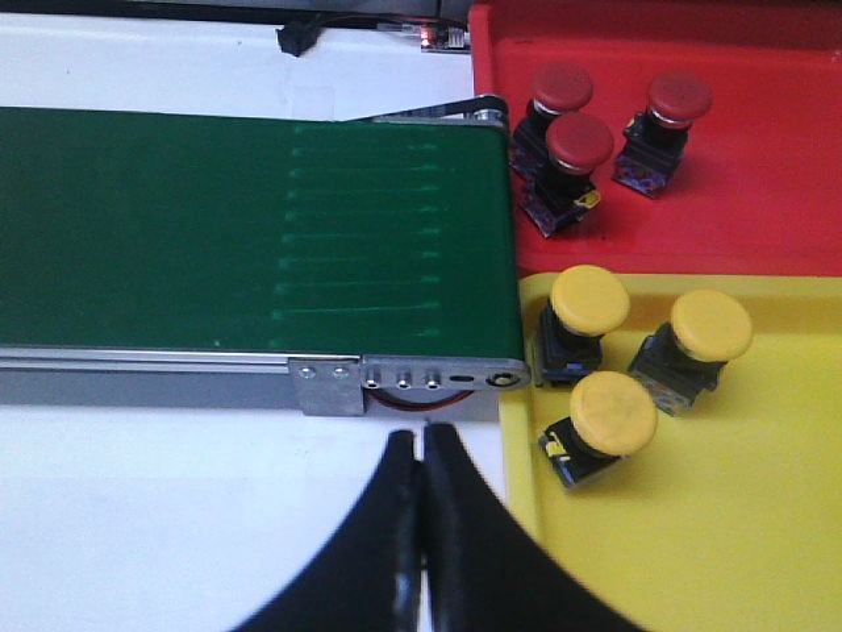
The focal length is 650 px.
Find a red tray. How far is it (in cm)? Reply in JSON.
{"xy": [750, 204], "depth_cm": 44.2}
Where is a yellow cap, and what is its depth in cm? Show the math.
Location: (712, 325)
Opposite edges: (672, 325), (751, 325)
Apparent span = 751 - 672 = 79 px
Real span ≈ 3.6 cm
Depth = focal length * real span / apparent span = 650 * 3.6 / 79 = 29.6 cm
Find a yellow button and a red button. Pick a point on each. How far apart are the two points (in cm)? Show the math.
Yellow button: pixel (612, 408), depth ≈ 28.3 cm
Red button: pixel (562, 86), depth ≈ 38.5 cm
Gap across the image ≈ 17.4 cm
Depth gap = 38.5 - 28.3 = 10.2 cm
Distance = sqrt(gap across the image^2 + depth gap^2) = sqrt(17.4^2 + 10.2^2) = 20.2 cm
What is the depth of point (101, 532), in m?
0.323
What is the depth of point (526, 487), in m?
0.315
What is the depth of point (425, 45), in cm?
51.0
